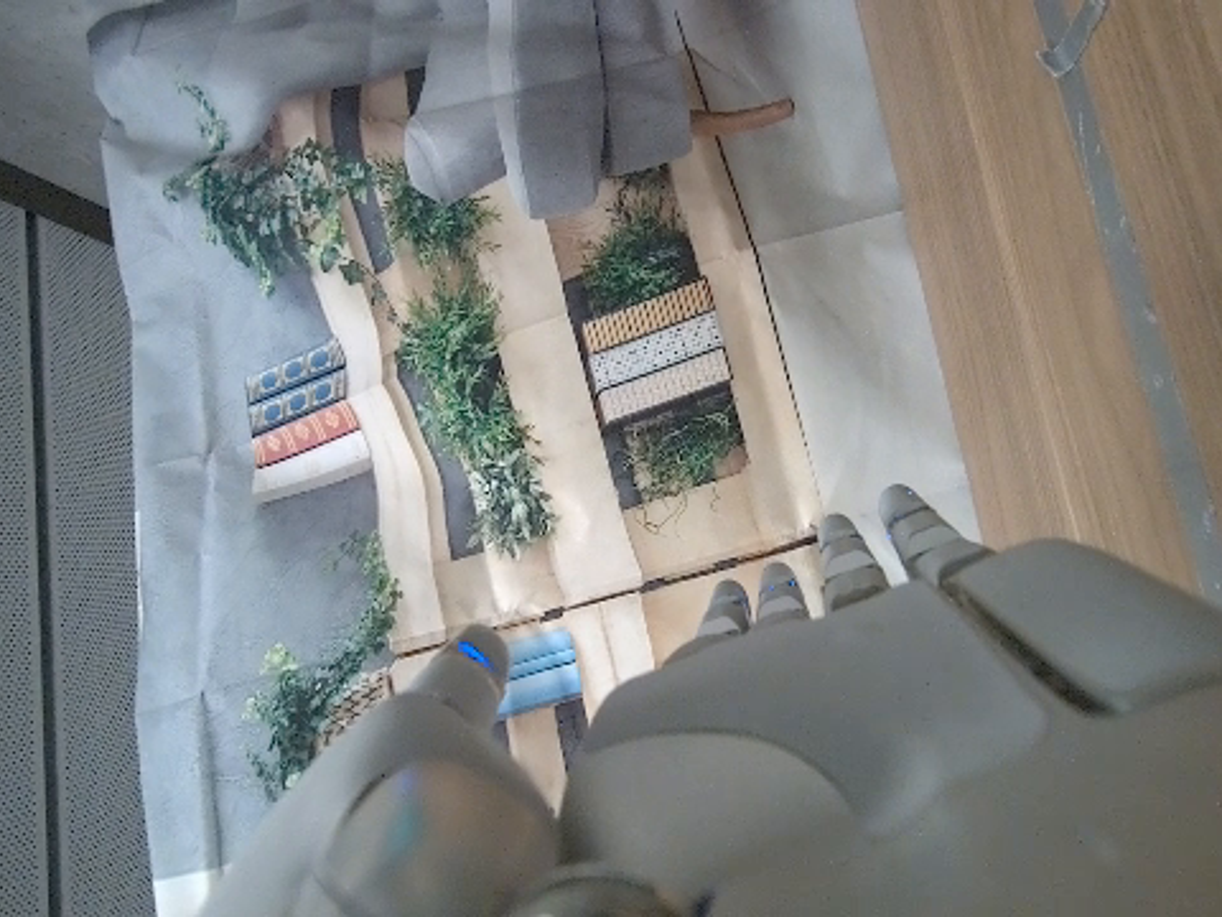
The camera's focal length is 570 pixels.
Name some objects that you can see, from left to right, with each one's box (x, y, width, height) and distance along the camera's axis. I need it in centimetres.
- gray perforated panel: [38, 219, 115, 695], 122.2 cm
- gray tape strip: [1039, 0, 68, 79], 23.4 cm

